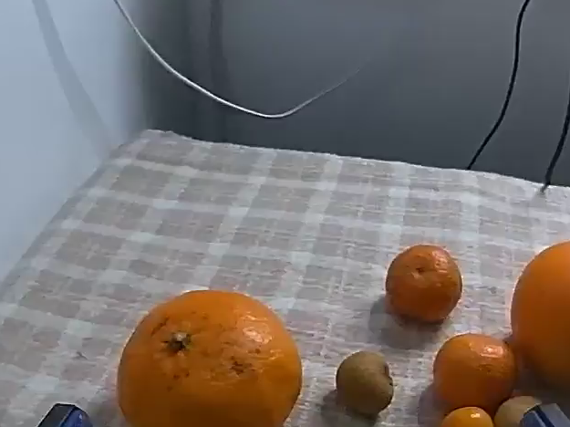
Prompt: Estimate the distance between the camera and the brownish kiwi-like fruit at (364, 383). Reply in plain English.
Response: The brownish kiwi-like fruit at (364, 383) lies at roughly 23.0 centimeters from the camera.

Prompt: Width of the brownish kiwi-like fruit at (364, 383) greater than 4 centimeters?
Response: No.

